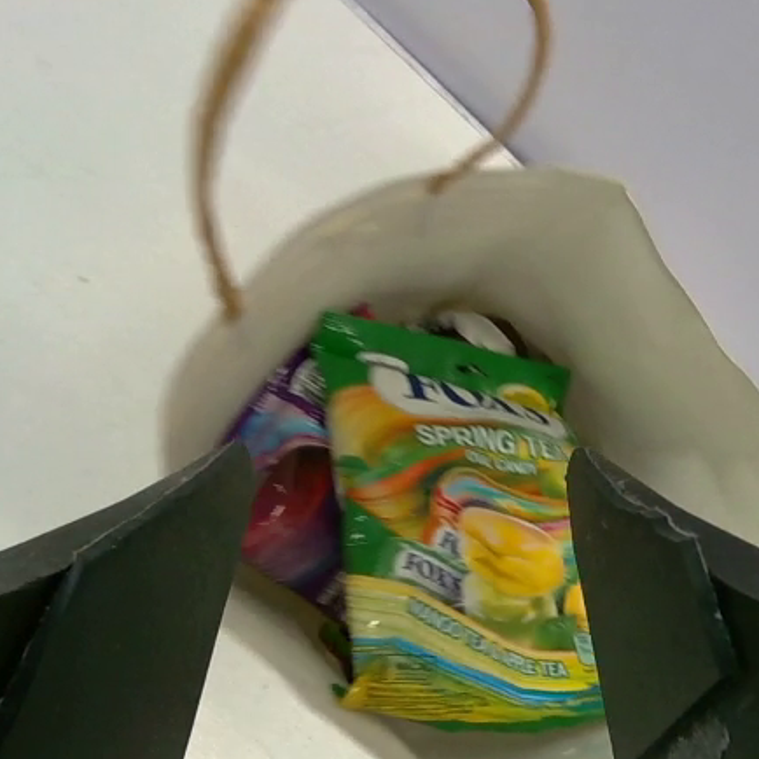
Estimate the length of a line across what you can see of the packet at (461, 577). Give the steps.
True span ≈ 16.2 cm
Endpoints: (442, 337), (474, 726)
Span in pixels = √((474 - 442)² + (726 - 337)²) = 390 px
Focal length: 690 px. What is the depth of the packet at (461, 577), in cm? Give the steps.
Depth = focal length × true span / span in pixels = 690 × 16.2 / 390 = 28.7 cm
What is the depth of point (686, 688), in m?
0.081
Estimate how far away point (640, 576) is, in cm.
9.9
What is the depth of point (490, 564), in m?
0.248
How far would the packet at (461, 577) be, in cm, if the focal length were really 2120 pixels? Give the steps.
Depth = focal length × true span / span in pixels = 2120 × 16.2 / 390 = 88.1 cm
